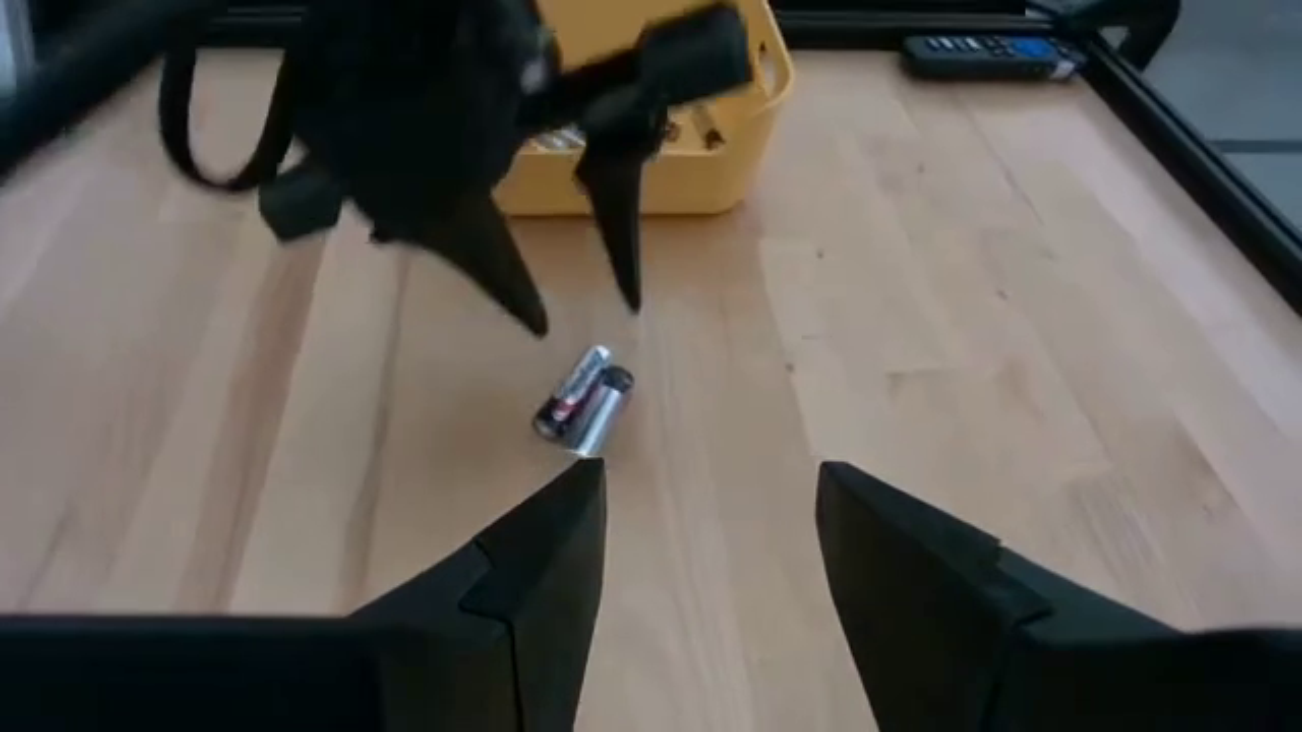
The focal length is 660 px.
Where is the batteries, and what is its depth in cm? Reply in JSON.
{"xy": [584, 399], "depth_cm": 29.7}
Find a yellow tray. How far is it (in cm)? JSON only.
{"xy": [700, 173], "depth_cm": 34.8}
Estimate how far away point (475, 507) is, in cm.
27.0
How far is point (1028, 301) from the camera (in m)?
0.357
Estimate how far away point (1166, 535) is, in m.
0.278
